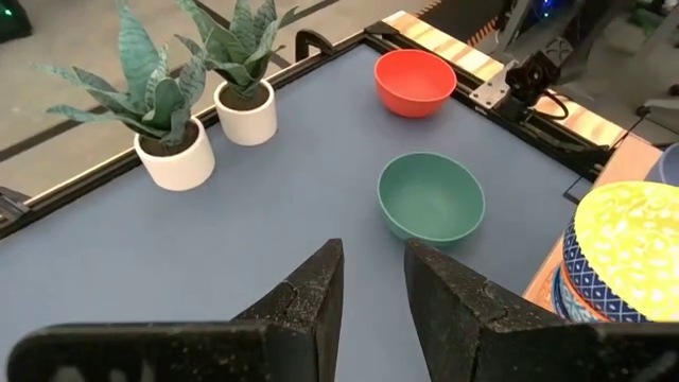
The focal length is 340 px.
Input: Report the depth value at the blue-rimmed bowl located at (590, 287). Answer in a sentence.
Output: Along the camera's viewing axis, the blue-rimmed bowl located at (590, 287) is 21.1 cm out.
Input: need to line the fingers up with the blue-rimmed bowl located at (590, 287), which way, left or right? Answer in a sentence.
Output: To bring the tool in line with the blue-rimmed bowl located at (590, 287), nudge it right.
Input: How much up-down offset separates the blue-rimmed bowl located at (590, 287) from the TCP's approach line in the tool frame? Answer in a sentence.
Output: Relative to where the jaws point in the wrist view, the blue-rimmed bowl located at (590, 287) is 7.1 cm down.
